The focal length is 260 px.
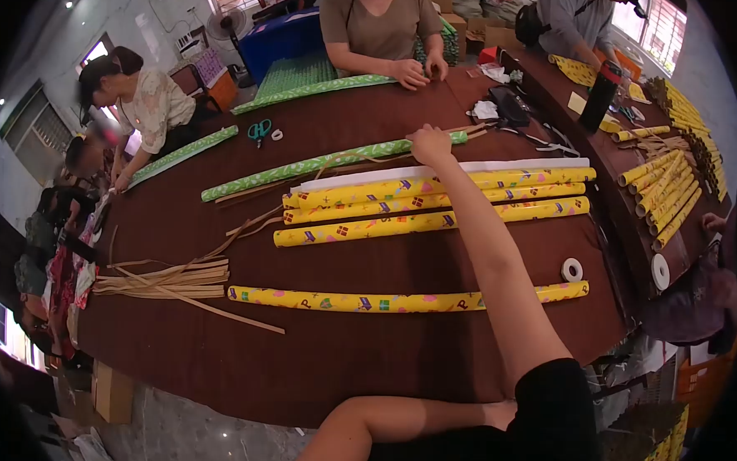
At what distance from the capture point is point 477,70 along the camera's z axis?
731mm

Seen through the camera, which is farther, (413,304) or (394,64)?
(394,64)

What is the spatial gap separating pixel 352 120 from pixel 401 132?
14.6 centimetres

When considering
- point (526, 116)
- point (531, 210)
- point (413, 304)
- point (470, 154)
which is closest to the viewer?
point (413, 304)

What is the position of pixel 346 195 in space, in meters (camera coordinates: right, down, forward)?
(-0.041, -0.065, 0.481)

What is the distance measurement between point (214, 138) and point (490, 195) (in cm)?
84.4

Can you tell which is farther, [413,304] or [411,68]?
[411,68]

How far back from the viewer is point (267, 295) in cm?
42.7

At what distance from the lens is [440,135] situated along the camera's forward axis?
0.472 meters

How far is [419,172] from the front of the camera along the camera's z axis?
47.7 centimetres

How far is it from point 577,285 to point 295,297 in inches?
20.54

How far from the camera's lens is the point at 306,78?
1493 millimetres

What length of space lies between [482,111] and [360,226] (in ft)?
1.616

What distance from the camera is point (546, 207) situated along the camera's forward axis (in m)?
0.437

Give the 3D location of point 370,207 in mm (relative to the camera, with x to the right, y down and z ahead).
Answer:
(5, -43, 488)

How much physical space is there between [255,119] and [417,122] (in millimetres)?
531

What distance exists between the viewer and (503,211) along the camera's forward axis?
1.467 ft

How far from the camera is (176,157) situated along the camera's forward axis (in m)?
0.716

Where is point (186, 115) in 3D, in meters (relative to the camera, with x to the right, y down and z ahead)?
(-0.778, -0.487, 0.802)

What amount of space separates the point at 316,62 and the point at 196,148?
132.8 cm

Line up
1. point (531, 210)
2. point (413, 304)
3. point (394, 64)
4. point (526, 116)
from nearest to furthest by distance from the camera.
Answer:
point (413, 304) < point (531, 210) < point (526, 116) < point (394, 64)

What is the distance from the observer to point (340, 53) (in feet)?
2.465

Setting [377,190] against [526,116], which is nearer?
[377,190]
